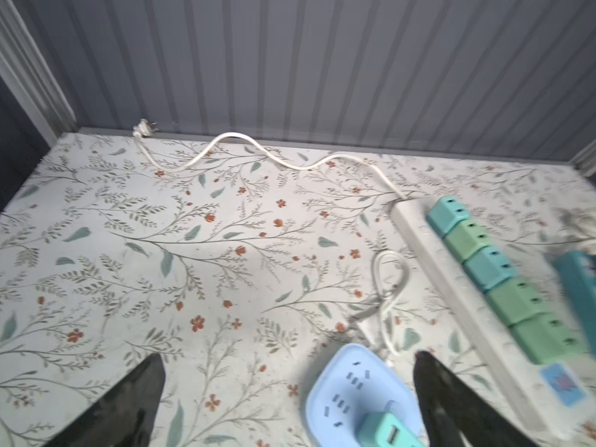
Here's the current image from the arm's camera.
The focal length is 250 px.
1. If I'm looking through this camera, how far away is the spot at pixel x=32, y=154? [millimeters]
About 426 mm.
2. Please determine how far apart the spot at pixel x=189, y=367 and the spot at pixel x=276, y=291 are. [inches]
About 5.0 in.
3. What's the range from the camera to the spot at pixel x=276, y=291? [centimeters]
About 33.2 cm.
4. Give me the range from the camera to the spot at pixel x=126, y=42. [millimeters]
About 396 mm.
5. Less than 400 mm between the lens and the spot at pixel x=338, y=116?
No.
